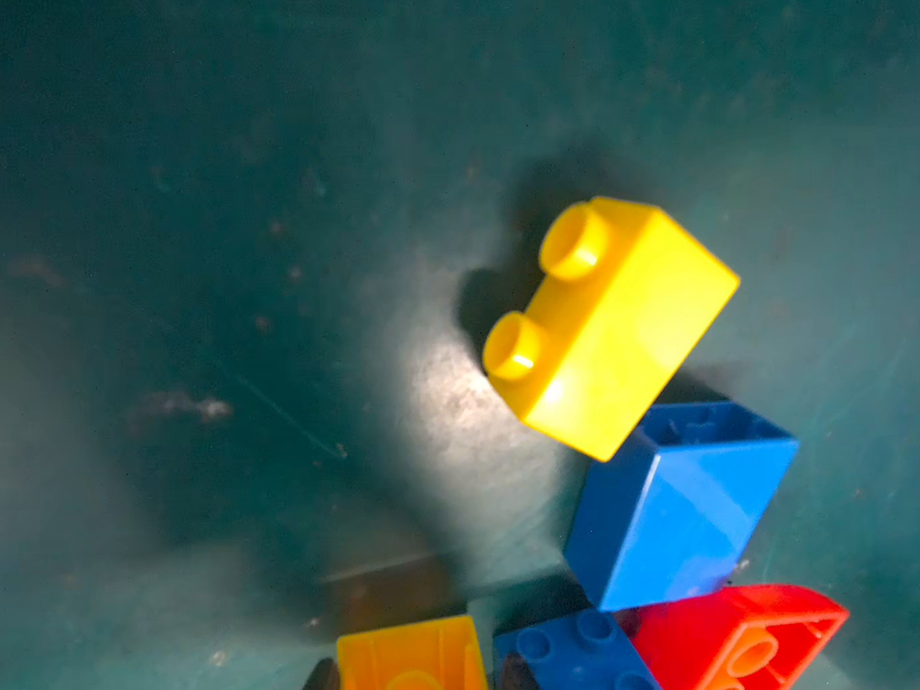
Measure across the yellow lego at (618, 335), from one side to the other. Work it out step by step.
Physical span ~ 2.4 cm
Opposite edges: (543, 280), (672, 374)
Apparent span = sqrt((672 - 543)**2 + (374 - 280)**2) = 160 px
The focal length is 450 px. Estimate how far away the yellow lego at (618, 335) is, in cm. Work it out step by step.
Depth = focal length * physical span / apparent span = 450 * 2.4 / 160 = 6.8 cm
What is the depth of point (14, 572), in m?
0.08
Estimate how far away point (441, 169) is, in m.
0.06
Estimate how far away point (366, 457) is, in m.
0.08
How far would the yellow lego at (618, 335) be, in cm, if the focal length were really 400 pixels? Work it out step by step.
Depth = focal length * physical span / apparent span = 400 * 2.4 / 160 = 6.0 cm
